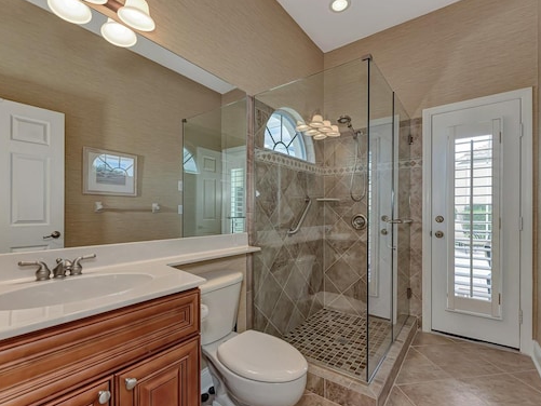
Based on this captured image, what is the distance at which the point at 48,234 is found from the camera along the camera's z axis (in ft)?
3.61

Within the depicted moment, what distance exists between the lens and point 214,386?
1.53 metres

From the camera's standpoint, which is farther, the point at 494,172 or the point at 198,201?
the point at 494,172

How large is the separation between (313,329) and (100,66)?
7.48ft

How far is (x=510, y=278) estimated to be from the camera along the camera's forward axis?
206 centimetres

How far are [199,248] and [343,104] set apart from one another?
1689 mm

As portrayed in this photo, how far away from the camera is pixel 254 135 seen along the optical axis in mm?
2057

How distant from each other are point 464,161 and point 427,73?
0.88m

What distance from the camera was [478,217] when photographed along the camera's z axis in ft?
7.12

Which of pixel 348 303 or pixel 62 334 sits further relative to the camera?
pixel 348 303

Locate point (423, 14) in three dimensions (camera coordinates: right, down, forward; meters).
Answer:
(1.39, -1.70, 2.48)

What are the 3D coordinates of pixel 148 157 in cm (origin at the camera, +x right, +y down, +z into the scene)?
(-65, -24, 145)

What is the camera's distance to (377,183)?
2081mm

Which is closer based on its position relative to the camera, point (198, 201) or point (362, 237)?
point (198, 201)

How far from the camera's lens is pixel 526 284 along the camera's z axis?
2.00m

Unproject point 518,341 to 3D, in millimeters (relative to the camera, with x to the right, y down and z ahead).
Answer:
(1898, 1062, 2026)

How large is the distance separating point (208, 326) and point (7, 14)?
158 centimetres

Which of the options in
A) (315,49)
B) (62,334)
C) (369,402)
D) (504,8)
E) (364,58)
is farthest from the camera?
(315,49)

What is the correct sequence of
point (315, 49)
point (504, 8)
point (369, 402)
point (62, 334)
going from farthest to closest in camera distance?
point (315, 49) > point (504, 8) > point (369, 402) > point (62, 334)

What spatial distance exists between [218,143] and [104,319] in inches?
52.3

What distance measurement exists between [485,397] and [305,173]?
1.95 meters

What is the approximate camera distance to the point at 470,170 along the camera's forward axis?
87.1 inches

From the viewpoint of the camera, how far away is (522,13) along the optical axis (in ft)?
6.82
